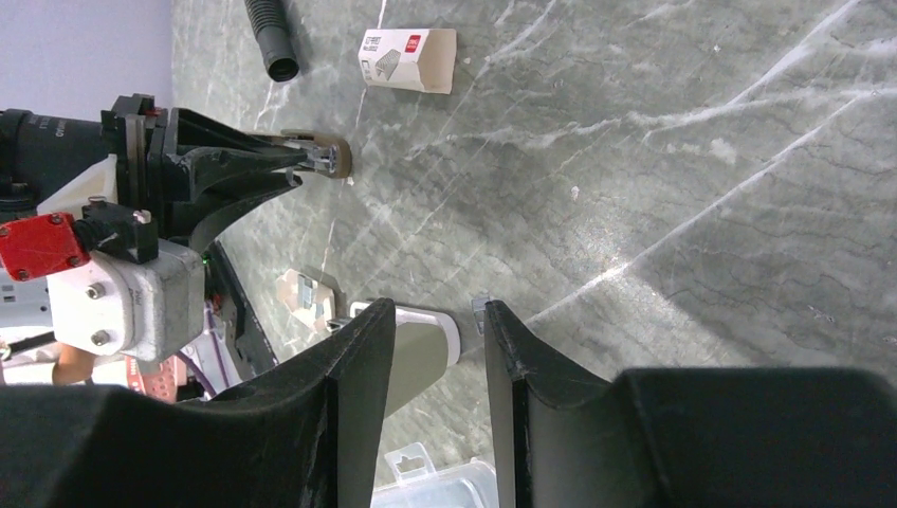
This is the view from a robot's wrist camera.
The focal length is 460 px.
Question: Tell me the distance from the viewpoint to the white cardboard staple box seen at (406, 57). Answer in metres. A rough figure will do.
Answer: 0.21 metres

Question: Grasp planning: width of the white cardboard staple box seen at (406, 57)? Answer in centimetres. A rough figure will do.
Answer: 3 centimetres

